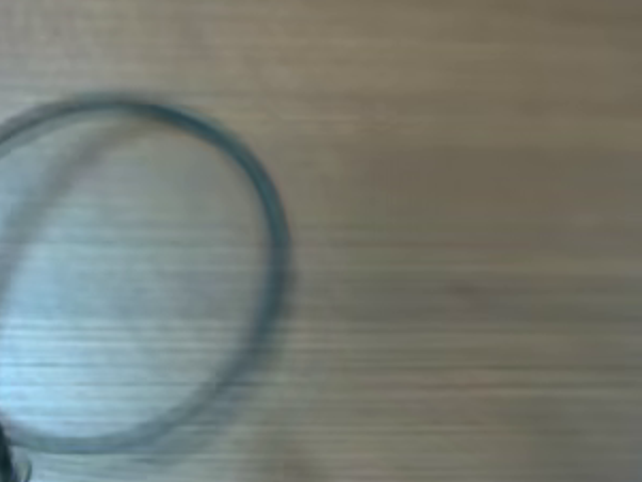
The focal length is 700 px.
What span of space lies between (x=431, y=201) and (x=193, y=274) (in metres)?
0.073

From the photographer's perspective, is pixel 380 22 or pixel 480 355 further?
pixel 380 22

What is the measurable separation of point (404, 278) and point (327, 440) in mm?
50

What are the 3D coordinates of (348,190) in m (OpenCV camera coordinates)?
(0.008, -0.015, 0.207)

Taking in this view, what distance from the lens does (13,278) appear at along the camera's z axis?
0.647 feet

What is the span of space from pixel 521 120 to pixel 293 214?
0.078m

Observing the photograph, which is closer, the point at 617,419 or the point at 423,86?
the point at 617,419

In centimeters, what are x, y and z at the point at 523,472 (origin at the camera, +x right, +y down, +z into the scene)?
(5.4, 6.2, 18.5)

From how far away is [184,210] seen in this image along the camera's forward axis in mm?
204

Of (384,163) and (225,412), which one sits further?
(384,163)

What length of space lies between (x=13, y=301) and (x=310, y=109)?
0.333 ft

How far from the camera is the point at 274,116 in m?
0.214

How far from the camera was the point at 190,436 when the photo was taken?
18.6cm

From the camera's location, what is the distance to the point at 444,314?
0.646 ft

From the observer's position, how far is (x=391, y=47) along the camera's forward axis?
0.222 m

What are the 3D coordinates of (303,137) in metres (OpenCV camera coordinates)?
(-0.005, -0.032, 0.212)

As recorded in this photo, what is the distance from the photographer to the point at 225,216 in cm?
20.4

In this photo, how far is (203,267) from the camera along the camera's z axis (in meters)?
0.199

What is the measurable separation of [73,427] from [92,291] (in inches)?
1.44

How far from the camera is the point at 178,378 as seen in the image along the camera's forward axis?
190 mm

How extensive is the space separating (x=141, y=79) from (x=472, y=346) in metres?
0.128
